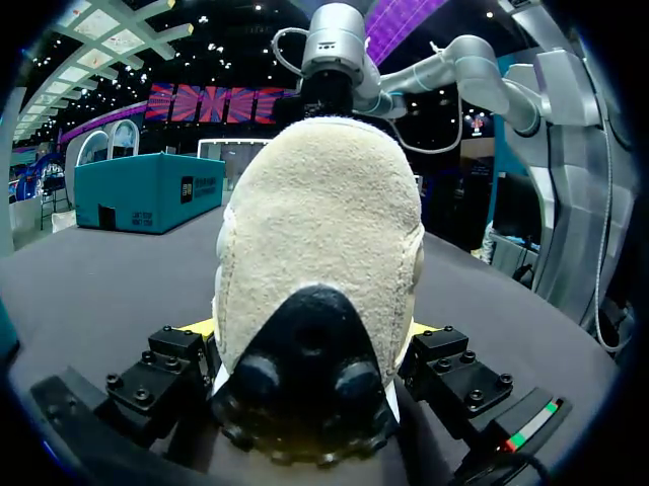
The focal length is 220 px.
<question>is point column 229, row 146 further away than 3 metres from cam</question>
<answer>yes</answer>
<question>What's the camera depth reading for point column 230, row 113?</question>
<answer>Roughly 4.33 metres.</answer>
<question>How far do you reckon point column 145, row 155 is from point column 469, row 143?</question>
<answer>Just about 5.28 metres.</answer>
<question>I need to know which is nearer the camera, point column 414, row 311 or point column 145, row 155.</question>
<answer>That would be point column 414, row 311.</answer>
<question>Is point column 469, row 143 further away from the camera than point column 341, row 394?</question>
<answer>yes</answer>
